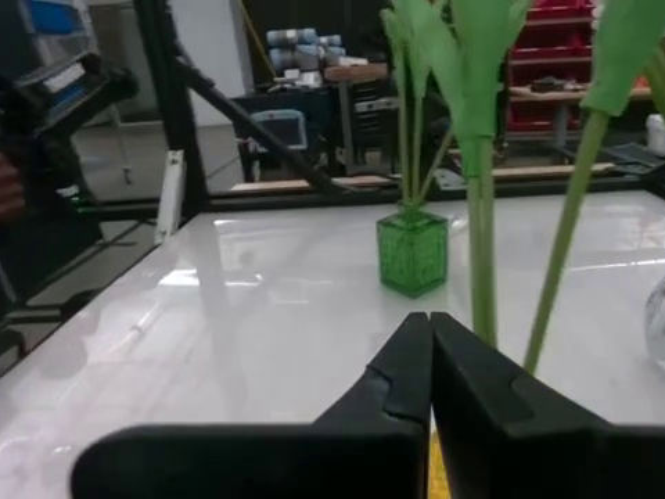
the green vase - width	70 millimeters
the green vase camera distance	430 millimeters
